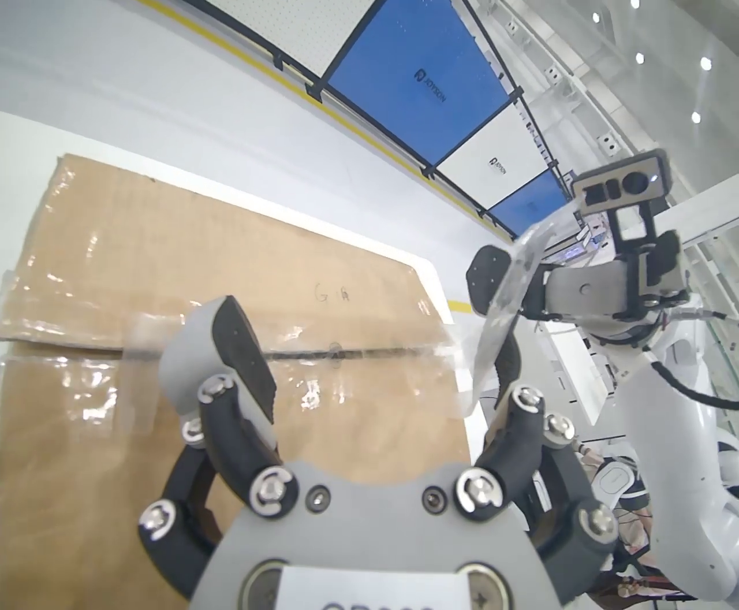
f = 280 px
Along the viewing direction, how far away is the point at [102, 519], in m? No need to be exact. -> Depth: 0.09 meters.
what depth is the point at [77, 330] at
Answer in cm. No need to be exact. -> Depth: 11 centimeters.
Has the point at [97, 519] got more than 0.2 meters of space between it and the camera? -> No
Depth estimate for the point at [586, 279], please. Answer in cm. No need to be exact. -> Somewhere near 20 centimeters.
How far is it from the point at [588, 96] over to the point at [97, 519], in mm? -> 6895 millimeters
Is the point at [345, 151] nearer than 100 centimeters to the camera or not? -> No
